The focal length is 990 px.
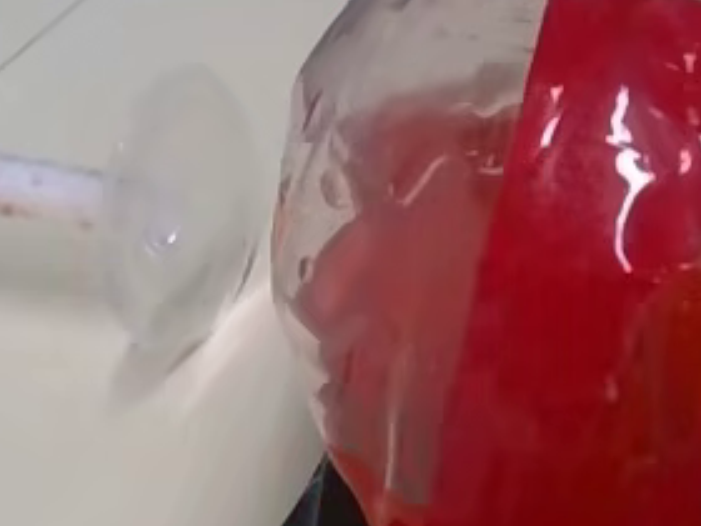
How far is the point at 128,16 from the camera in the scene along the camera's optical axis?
468 mm

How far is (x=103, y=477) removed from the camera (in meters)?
0.23

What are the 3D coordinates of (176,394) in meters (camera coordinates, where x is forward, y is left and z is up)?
(0.246, 0.042, -0.032)

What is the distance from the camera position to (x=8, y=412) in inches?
9.78

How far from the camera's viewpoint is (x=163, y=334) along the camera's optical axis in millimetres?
259

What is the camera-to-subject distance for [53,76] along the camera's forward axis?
0.42 m

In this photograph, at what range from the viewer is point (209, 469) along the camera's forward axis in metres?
0.22

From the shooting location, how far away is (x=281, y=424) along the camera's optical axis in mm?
233

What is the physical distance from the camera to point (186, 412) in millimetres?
240

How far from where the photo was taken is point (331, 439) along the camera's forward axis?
71 mm

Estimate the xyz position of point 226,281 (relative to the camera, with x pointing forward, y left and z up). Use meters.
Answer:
(0.273, 0.033, -0.005)

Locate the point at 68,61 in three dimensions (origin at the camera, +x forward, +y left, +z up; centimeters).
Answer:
(43.1, 11.6, 8.4)
